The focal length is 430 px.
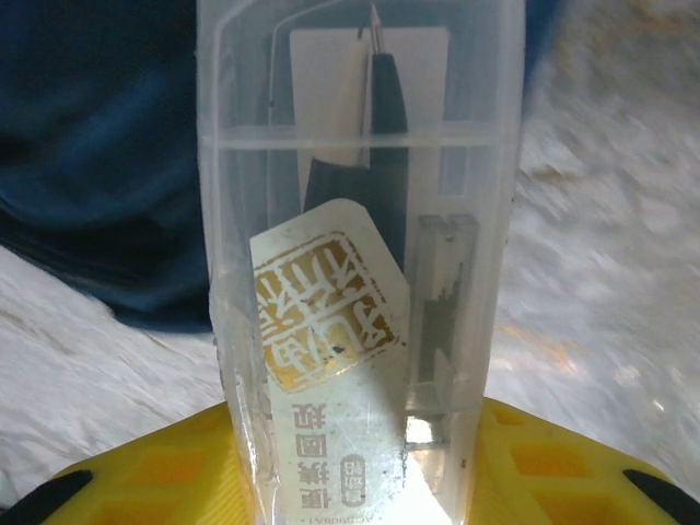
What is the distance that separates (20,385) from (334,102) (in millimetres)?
407

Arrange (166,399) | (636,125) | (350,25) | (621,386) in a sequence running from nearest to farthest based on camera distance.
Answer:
(350,25) < (636,125) < (621,386) < (166,399)

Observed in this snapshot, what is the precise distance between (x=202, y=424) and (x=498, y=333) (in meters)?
0.155

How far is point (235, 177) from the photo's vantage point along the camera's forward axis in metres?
0.081

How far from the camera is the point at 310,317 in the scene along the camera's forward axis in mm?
82

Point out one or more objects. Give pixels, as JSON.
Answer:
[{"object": "clear plastic case", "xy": [350, 198]}]

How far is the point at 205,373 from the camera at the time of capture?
27.3 centimetres

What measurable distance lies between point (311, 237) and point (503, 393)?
6.55 inches

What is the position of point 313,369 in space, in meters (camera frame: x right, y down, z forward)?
(-0.007, 0.021, 0.083)

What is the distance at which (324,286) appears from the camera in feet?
0.268

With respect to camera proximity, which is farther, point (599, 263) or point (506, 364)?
point (506, 364)

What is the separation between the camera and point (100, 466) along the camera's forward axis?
6.7 centimetres

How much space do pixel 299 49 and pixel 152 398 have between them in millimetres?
291

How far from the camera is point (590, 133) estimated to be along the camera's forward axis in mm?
168

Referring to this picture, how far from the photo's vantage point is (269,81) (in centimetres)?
7.6

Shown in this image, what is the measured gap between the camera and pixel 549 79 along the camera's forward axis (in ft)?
0.551

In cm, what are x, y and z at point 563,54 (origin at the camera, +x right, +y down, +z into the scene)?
(8.2, -8.1, 16.4)

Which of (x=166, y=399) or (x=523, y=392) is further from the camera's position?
(x=166, y=399)
